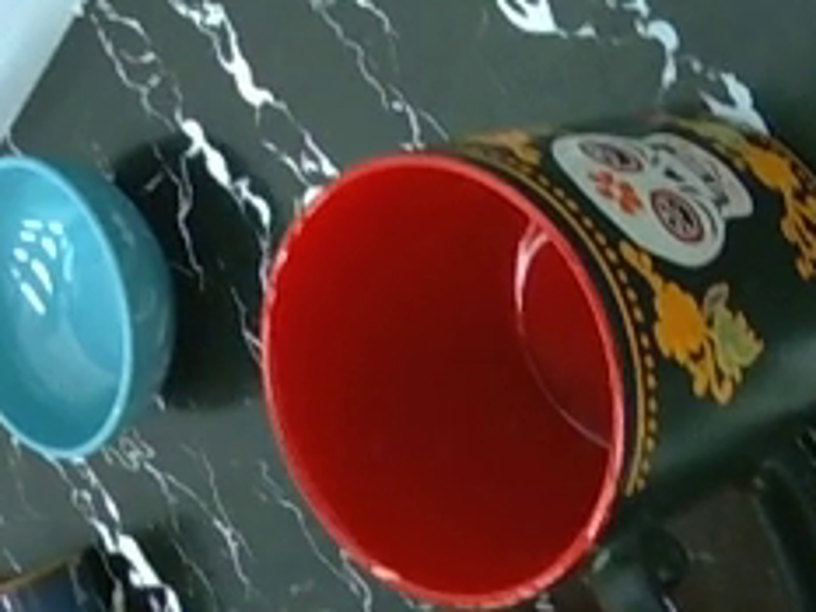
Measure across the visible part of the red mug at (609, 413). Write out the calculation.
Physical span ≈ 13.5 cm
Edges: (269, 407), (812, 418)
Apparent span = √((812 - 269)² + (418 - 407)²) = 543 px
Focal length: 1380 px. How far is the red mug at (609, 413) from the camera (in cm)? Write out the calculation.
Depth = focal length × physical span / apparent span = 1380 × 13.5 / 543 = 34.3 cm
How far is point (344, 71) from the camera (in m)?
0.44
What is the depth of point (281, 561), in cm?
53.3
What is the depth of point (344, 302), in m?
0.35
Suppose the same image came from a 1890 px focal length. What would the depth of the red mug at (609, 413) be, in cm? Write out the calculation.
Depth = focal length × physical span / apparent span = 1890 × 13.5 / 543 = 47.0 cm
